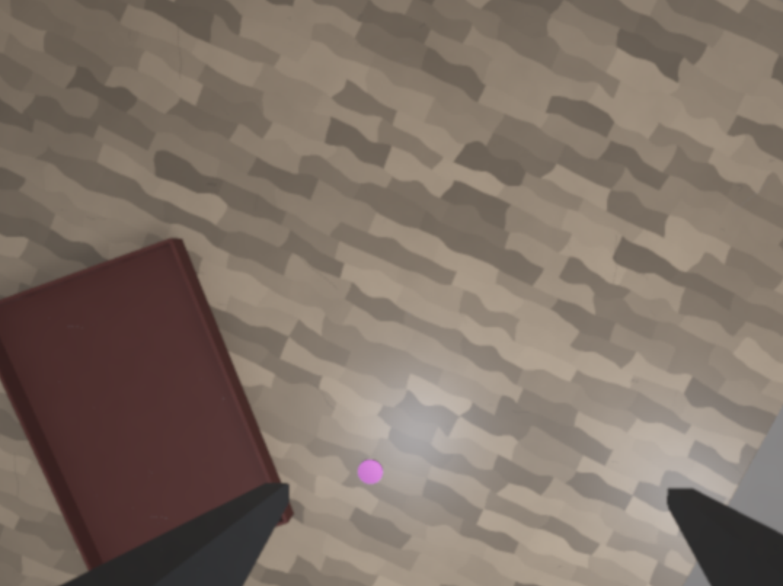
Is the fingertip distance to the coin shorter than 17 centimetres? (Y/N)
N
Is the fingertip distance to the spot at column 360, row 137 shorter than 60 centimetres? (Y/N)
Y
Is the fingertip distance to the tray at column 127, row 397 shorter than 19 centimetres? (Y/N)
N
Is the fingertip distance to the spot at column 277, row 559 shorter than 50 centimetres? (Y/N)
Y
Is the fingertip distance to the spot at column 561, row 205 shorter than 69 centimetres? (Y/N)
Y
